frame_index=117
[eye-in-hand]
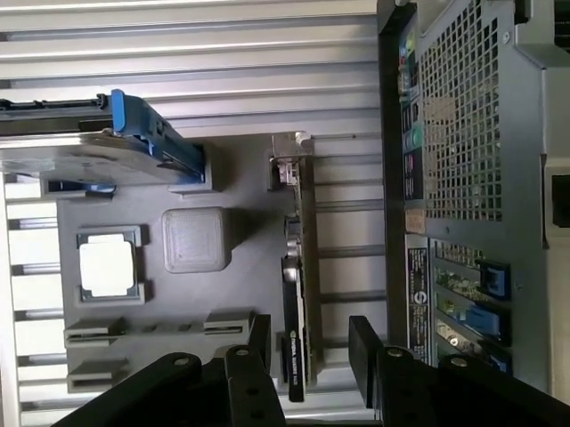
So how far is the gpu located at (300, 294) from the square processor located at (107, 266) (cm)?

16.3 centimetres

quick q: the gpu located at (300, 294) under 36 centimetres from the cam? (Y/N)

Y

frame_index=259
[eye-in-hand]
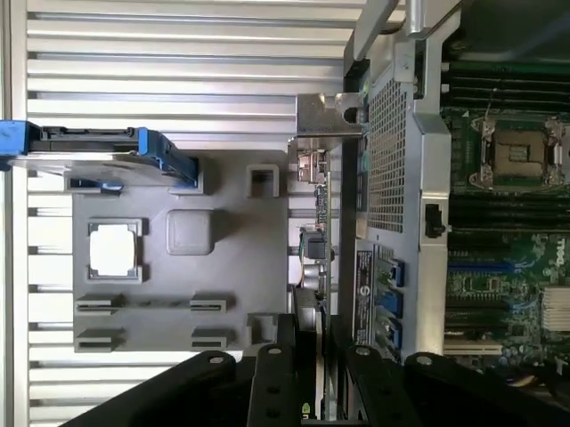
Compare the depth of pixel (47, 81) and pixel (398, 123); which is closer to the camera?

Pixel (398, 123)

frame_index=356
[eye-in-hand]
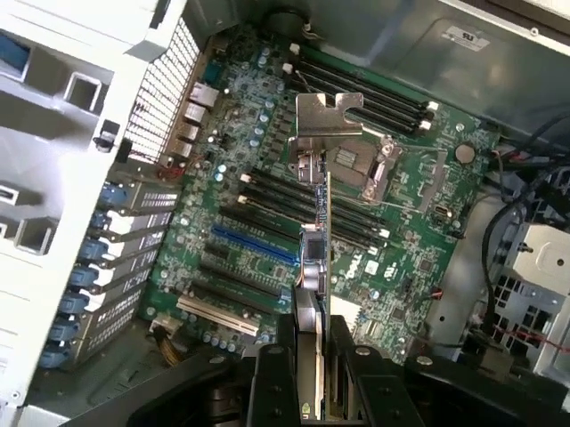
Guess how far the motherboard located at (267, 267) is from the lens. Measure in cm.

36.2 centimetres

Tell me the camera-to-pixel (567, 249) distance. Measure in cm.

28.2 centimetres

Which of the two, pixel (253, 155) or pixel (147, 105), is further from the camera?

Pixel (253, 155)

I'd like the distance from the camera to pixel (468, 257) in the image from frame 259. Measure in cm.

35.4 centimetres

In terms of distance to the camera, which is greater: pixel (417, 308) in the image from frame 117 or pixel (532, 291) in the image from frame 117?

Pixel (417, 308) in the image from frame 117

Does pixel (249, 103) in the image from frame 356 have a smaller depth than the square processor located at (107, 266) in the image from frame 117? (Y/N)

N

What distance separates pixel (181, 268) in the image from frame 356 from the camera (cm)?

36.2 centimetres

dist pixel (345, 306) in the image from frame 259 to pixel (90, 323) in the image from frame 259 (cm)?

26.0 centimetres

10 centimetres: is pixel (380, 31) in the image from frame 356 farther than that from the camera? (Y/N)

Y

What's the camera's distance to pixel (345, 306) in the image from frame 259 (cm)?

35.6 centimetres

